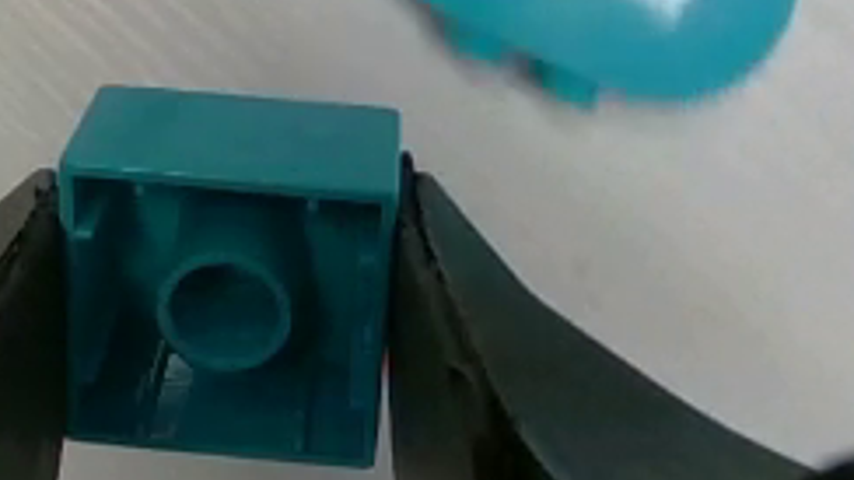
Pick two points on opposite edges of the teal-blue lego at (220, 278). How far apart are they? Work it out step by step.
Physical span ≈ 3.6 cm
Edges: (205, 449), (237, 97)
Span in the image = √((237 - 205)² + (449 - 97)²) = 353 px
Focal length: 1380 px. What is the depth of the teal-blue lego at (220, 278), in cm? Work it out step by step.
Depth = focal length · physical span / span in the image = 1380 · 3.6 / 353 = 14.1 cm
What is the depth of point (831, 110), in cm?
23.3
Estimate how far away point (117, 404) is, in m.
0.137
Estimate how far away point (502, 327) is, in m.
0.100
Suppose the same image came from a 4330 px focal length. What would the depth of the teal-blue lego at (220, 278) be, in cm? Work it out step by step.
Depth = focal length · physical span / span in the image = 4330 · 3.6 / 353 = 44.2 cm
